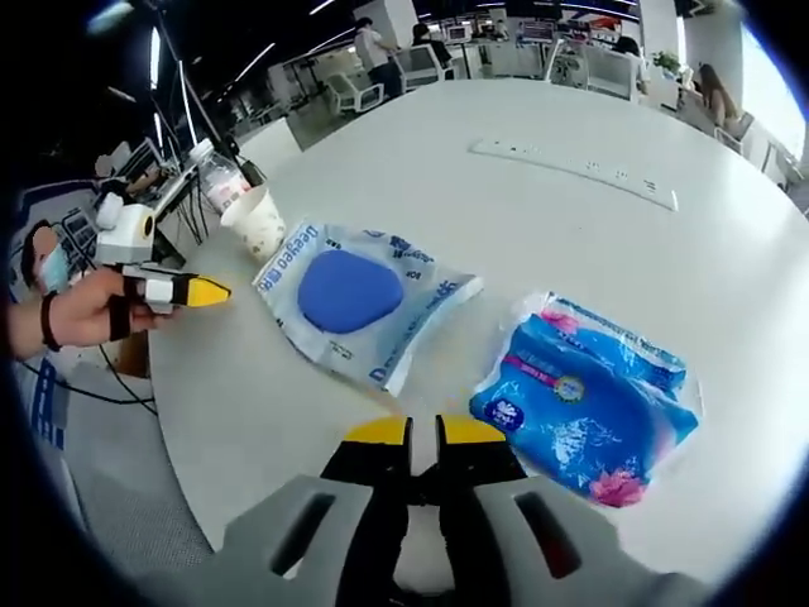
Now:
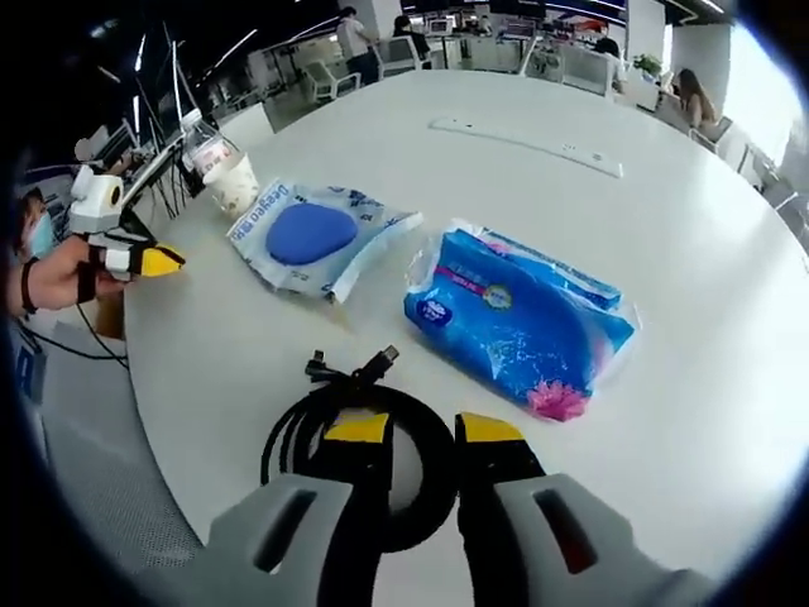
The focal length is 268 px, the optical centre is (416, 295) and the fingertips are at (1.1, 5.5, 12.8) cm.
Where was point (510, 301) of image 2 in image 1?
[582, 392]
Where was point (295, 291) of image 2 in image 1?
[337, 372]
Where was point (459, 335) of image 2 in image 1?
[530, 438]
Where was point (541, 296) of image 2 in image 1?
[615, 388]
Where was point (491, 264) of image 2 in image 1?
[566, 357]
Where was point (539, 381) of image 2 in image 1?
[601, 471]
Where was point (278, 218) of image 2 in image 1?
[309, 267]
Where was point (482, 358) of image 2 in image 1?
[551, 459]
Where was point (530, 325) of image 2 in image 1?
[599, 415]
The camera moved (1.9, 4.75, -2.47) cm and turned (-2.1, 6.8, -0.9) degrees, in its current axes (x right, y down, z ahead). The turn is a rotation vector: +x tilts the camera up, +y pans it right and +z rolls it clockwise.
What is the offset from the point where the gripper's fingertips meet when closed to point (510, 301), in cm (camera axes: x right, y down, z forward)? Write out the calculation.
Same point in image 1: (582, 392)
Lens distortion: too large to triangulate
Depth by eye ≈ 15.9 cm
Right of the camera ≈ 5.8 cm
Down from the camera ≈ 0.4 cm
From the fingertips = (right, down, depth) - fingertips = (5.8, 0.4, 15.9) - (1.1, 5.5, 12.8) = (4.7, -5.1, 3.1) cm
Between the fingers? no
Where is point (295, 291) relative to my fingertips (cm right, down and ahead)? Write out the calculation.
Same point in image 1: (337, 372)
Lens distortion: small
Corrected for the turn = (337, 372) rotated by (2.1, -6.8, 0.9) degrees = (301, 363)
Disparity in y = 363 - 291 = 72 px
Pixels from centre = 363 - 295 = 68 px
Depth = (focal length · move down - pixels from centre · move ahead) / disparity = (268 · 4.75 - 68 · (-2.47)) / 72 = (1273 - (-167.96)) / 72 = 1440.96 / 72 = 20.0 cm
Right of the camera ≈ -9.8 cm
Down from the camera ≈ -0.3 cm
From the fingertips = (right, down, depth) - fingertips = (-9.8, -0.3, 20.0) - (1.1, 5.5, 12.8) = (-10.9, -5.8, 7.2) cm
Between the fingers? no
